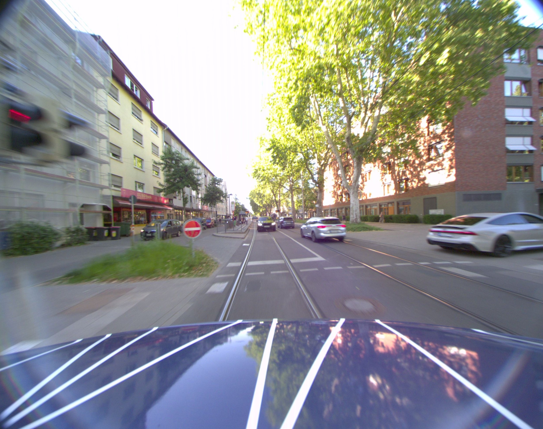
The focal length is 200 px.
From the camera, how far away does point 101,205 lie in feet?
50.3

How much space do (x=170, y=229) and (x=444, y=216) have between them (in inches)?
1026

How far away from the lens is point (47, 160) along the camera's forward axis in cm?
239

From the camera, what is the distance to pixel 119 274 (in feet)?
17.0

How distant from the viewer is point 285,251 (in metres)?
9.62

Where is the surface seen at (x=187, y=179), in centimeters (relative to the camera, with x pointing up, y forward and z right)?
(392, 2299, -950)

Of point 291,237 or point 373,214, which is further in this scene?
point 373,214

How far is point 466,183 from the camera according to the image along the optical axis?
19958 mm

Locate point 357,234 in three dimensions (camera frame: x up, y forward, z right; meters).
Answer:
(-1.58, 15.49, 6.82)

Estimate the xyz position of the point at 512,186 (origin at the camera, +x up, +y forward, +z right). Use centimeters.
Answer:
(288, 2040, 2532)

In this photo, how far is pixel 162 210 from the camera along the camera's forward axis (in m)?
27.4

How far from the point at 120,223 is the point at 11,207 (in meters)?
7.69

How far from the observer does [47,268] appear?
7606 millimetres

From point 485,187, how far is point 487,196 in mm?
1046

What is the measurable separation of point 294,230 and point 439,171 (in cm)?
1711

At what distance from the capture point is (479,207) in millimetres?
20098

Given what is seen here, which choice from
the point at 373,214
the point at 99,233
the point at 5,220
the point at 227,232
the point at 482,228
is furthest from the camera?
the point at 373,214

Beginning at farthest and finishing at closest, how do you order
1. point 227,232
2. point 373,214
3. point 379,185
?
1. point 373,214
2. point 379,185
3. point 227,232

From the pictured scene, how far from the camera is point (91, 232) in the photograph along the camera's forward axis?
603 inches

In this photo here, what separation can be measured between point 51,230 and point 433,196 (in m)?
32.7

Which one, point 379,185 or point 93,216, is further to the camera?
point 379,185

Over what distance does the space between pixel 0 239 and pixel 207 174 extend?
161ft

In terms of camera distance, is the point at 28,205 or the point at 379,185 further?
the point at 379,185
